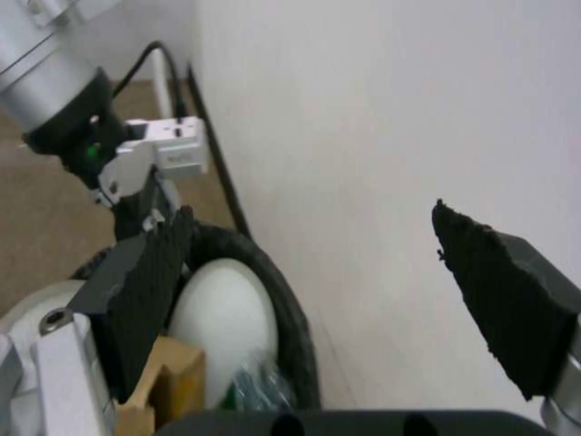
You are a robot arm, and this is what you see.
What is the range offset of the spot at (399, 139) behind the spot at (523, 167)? around 0.103 metres
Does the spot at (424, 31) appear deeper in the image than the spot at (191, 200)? no
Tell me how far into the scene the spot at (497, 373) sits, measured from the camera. around 0.295 metres
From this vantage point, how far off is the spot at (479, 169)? around 0.282 metres
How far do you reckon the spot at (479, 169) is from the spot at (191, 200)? around 0.685 metres
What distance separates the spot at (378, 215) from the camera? around 0.398 metres
